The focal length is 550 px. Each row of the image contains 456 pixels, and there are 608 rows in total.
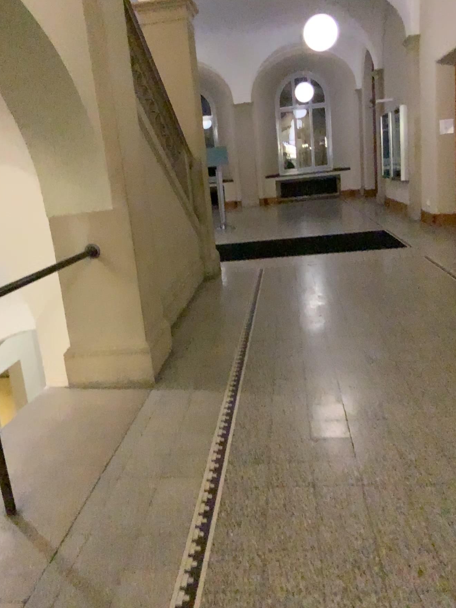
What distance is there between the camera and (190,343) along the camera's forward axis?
172 inches

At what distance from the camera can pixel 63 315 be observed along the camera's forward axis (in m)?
3.75

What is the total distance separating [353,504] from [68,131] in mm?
2545

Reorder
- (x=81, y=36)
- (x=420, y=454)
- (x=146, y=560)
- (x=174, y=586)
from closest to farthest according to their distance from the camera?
(x=174, y=586)
(x=146, y=560)
(x=420, y=454)
(x=81, y=36)

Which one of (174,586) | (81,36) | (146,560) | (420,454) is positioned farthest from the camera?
(81,36)

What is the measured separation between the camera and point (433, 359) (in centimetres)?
366

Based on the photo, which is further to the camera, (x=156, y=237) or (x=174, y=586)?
(x=156, y=237)

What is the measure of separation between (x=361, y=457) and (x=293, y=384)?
910mm

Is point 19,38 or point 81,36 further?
point 81,36

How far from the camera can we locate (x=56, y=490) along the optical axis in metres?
2.50

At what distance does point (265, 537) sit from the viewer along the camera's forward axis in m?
2.08

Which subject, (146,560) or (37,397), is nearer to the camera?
(146,560)

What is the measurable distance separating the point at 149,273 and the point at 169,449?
1519 millimetres

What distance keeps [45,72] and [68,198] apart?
0.82m

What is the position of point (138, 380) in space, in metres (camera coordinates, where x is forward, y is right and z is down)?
(3.71, -0.60, 0.51)

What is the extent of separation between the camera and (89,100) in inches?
125

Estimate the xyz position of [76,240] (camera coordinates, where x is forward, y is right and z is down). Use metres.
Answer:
(3.57, -0.99, -0.42)

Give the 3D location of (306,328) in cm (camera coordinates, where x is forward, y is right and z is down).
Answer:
(448, 64, 20)

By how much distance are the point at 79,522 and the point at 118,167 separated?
6.84 feet

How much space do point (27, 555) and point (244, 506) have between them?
854mm

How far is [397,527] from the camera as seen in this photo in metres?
2.08

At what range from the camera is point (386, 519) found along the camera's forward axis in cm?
212

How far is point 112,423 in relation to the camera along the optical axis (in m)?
3.12
